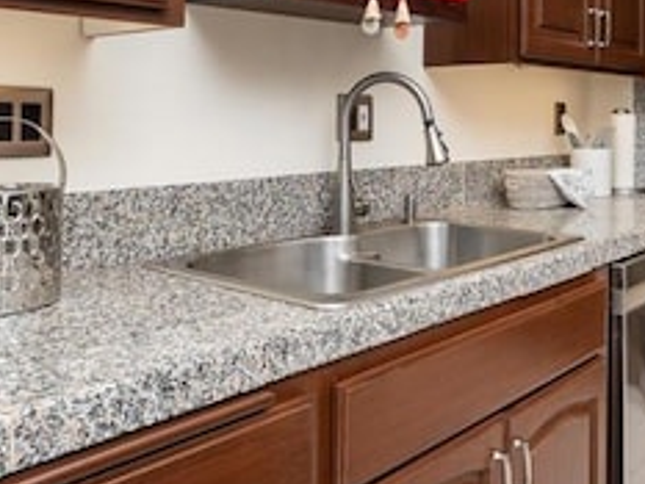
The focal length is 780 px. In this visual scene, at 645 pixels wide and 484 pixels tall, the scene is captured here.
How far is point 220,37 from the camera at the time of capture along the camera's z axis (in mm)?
1657

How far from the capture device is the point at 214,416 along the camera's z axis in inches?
39.5

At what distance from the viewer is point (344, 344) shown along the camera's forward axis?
3.72ft

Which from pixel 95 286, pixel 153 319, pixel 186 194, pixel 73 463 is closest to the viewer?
pixel 73 463

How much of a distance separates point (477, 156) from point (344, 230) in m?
0.69

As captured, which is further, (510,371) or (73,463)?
(510,371)

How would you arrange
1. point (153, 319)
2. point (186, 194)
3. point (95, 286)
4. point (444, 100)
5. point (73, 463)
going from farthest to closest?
point (444, 100), point (186, 194), point (95, 286), point (153, 319), point (73, 463)

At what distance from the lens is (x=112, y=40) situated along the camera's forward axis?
149cm

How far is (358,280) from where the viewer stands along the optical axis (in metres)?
1.75

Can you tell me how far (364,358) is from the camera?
1.19m

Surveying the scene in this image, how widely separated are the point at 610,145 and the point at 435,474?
64.5 inches

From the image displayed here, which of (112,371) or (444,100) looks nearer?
(112,371)

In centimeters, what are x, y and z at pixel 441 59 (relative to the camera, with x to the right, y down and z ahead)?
(33, -50, 206)

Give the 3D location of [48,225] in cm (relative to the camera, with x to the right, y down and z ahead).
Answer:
(-38, -4, 123)

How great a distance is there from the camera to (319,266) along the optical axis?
69.5 inches

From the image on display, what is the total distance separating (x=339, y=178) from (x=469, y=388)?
64 cm

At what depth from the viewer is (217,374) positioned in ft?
3.27

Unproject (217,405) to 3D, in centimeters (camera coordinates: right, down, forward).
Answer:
(-11, 18, 102)

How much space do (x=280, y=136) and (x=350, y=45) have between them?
0.31m

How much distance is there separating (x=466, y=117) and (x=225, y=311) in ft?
4.24

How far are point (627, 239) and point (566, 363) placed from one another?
13.4 inches

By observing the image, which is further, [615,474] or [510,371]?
[615,474]

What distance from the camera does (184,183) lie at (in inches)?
63.8
